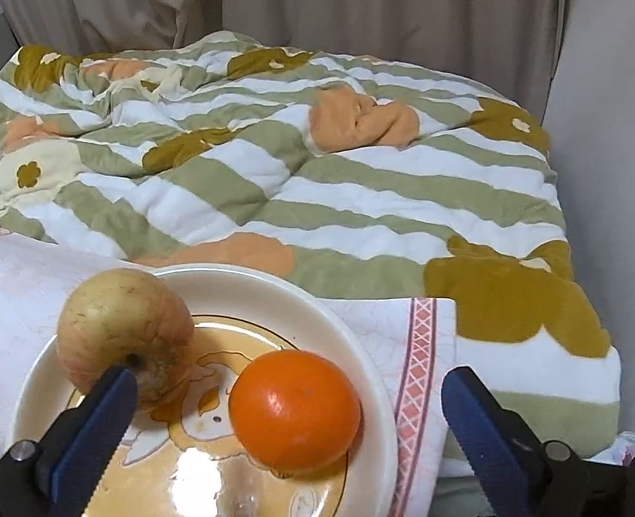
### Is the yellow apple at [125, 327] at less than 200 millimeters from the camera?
Yes

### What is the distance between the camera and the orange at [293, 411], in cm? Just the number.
14.2

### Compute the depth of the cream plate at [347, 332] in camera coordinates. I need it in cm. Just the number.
18.2

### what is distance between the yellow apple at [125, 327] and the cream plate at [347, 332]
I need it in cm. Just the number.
10.4

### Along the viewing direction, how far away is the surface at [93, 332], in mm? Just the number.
136

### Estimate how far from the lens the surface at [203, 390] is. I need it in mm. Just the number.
189

